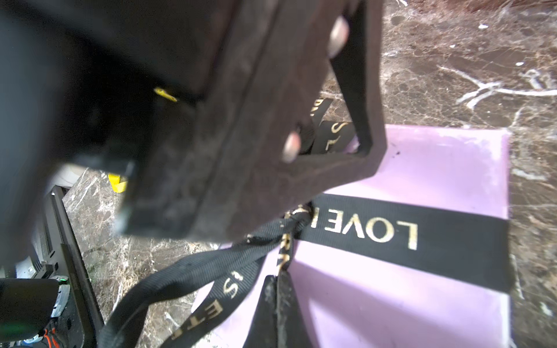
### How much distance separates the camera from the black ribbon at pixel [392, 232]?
The black ribbon at pixel [392, 232] sits about 3.4 inches away.

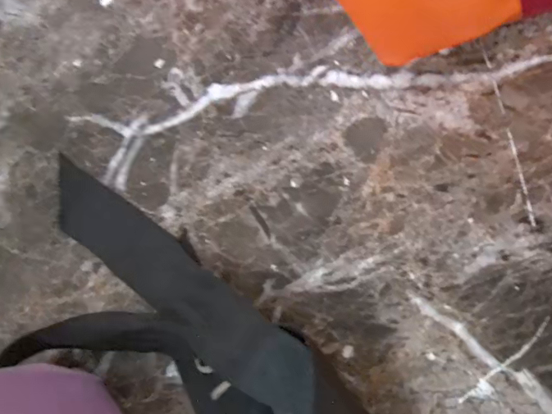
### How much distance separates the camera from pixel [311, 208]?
Pixel [311, 208] sits about 7.9 inches away.

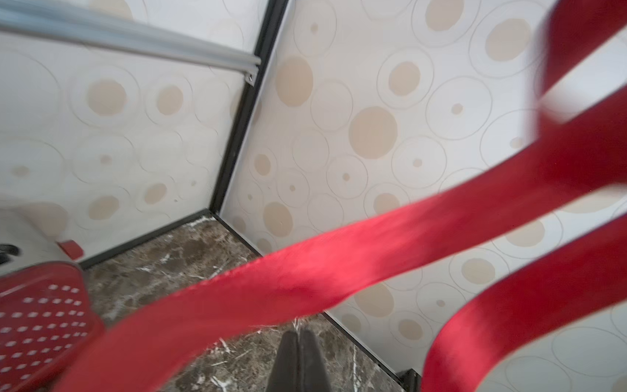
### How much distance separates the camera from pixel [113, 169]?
Pixel [113, 169] sits about 18.0 inches away.

